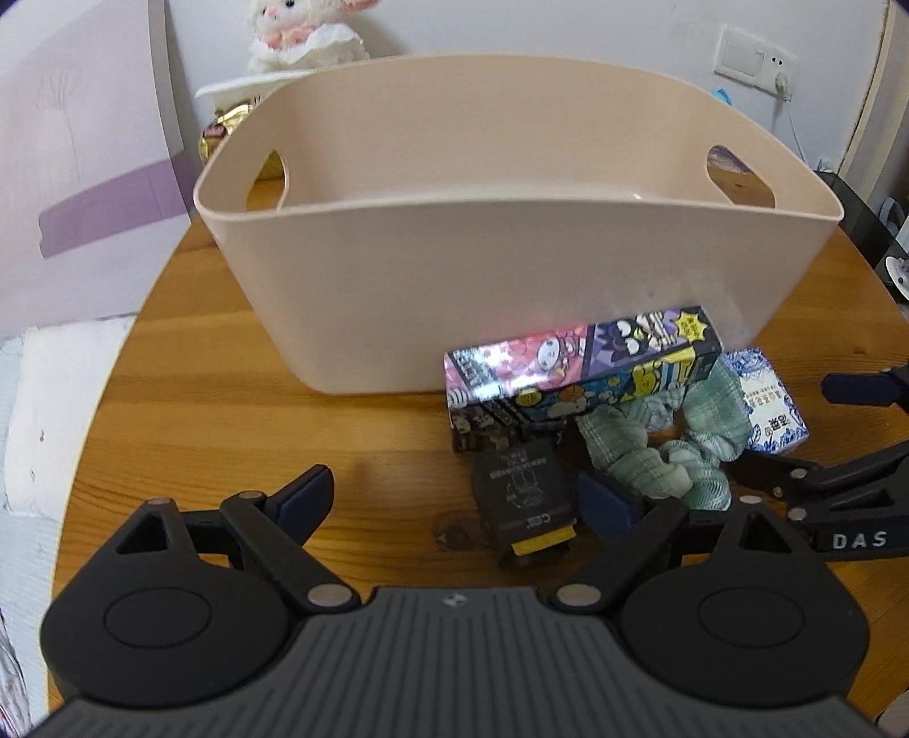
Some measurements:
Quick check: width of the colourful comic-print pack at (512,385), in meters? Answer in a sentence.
For the colourful comic-print pack at (512,385), the width is 0.033 m.
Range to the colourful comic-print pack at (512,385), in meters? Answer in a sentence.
The distance between the camera and the colourful comic-print pack at (512,385) comes out to 0.155 m.
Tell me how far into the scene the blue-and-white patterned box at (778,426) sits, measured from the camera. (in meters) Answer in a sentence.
From the viewpoint of this photo, the blue-and-white patterned box at (778,426) is 0.173 m away.
